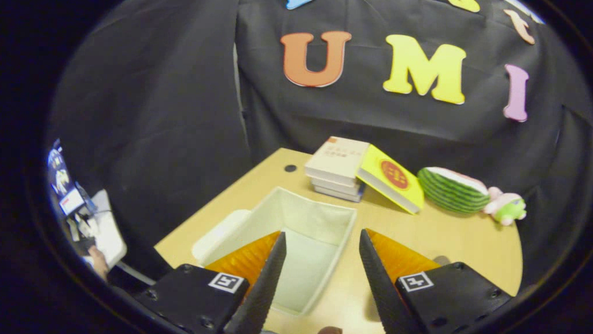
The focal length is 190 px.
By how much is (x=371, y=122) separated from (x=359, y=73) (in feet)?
0.833

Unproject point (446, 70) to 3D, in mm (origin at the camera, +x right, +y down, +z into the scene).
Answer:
(600, -459, 492)

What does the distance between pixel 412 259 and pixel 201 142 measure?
3.333 ft

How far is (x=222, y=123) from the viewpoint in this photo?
94.7 cm

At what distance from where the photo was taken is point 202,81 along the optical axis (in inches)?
30.57

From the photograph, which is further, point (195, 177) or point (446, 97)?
point (195, 177)

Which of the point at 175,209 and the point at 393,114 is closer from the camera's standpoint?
the point at 393,114

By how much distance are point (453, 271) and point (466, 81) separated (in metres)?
0.880

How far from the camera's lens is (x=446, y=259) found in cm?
33.7

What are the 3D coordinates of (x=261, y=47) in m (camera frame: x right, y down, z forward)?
(-0.205, -0.695, 0.779)

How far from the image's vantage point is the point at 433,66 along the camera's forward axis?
516 mm

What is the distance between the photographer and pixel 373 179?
0.525m

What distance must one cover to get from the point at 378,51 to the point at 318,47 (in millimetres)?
271

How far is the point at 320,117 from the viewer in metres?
0.856

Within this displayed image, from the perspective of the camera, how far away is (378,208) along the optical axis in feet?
1.876

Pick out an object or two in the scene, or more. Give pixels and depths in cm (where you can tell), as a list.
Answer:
- yellow book (391, 175): 56.0 cm
- small plush (507, 207)
- watermelon toy (452, 190): 45.4 cm
- table (455, 245): 37.1 cm

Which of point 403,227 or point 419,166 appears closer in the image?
point 403,227

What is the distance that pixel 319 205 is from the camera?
0.374 m
